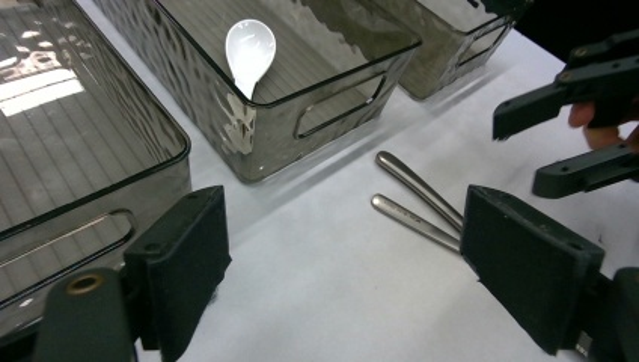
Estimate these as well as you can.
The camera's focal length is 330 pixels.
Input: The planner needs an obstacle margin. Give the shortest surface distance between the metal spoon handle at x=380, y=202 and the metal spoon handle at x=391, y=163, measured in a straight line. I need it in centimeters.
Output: 0.8
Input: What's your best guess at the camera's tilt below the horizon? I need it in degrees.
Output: 54
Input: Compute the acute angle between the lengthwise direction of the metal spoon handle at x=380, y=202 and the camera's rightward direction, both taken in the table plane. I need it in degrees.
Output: 29
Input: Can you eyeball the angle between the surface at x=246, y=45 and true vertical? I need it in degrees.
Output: 74
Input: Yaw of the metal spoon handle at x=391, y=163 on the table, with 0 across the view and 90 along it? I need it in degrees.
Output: 42
